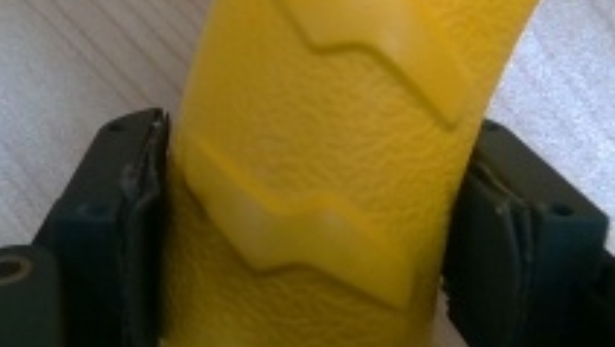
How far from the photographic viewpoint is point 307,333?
0.225 feet

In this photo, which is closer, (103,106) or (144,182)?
(144,182)

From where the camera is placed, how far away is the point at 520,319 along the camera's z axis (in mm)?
72

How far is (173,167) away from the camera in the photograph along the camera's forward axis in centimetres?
7.6

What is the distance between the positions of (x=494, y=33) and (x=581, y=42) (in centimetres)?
5.1

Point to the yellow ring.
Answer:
[357, 36]

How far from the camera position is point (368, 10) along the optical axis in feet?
0.203

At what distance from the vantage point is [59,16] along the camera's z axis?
11.4cm

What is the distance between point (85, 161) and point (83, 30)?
45 mm

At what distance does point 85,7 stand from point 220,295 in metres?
0.070

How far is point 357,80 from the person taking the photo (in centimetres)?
6.4

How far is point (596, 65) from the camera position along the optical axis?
11.1 centimetres

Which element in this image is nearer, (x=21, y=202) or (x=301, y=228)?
(x=301, y=228)

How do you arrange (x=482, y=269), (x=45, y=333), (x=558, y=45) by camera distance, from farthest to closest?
(x=558, y=45) → (x=482, y=269) → (x=45, y=333)

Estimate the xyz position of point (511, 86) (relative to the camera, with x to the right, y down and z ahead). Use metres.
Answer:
(0.035, -0.015, 0.112)

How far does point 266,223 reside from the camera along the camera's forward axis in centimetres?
6.7

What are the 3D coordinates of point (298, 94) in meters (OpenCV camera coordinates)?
(-0.001, -0.008, 0.064)
